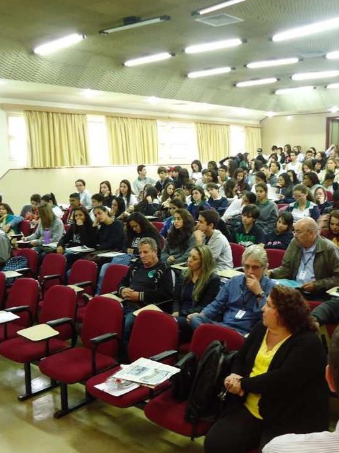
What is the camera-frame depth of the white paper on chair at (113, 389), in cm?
258.8
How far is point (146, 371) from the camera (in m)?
2.463
